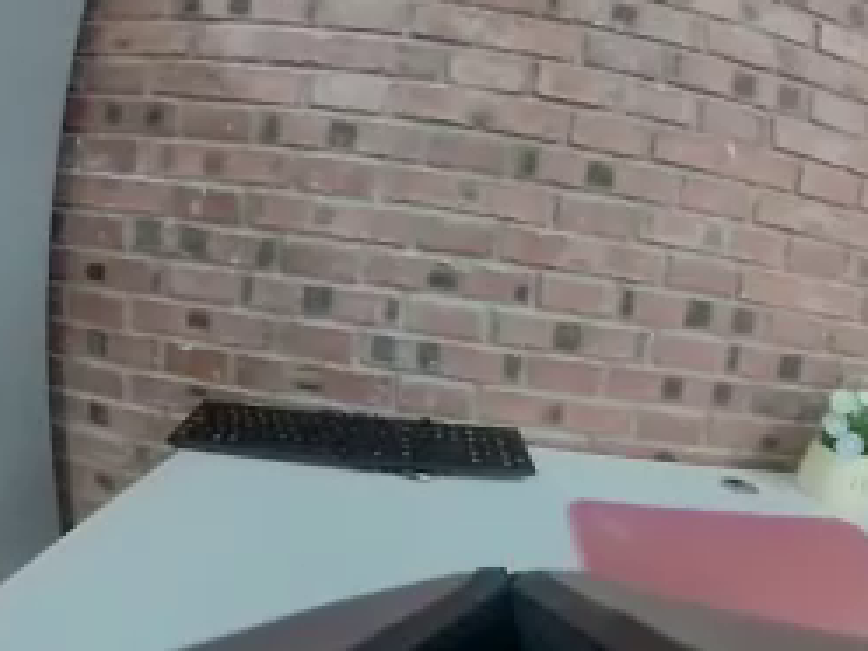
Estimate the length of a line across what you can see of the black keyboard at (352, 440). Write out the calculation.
Actual size ≈ 43.1 cm
Edges: (185, 423), (530, 459)
Size in the image = √((530 - 185)² + (459 - 423)²) = 347 px
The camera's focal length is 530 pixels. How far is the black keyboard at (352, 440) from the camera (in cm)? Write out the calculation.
Depth = focal length · actual size / size in the image = 530 · 43.1 / 347 = 65.8 cm
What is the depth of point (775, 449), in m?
0.81
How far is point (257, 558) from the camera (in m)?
0.40
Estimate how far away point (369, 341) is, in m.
0.73
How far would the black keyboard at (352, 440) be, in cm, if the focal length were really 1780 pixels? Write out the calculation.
Depth = focal length · actual size / size in the image = 1780 · 43.1 / 347 = 221.1 cm
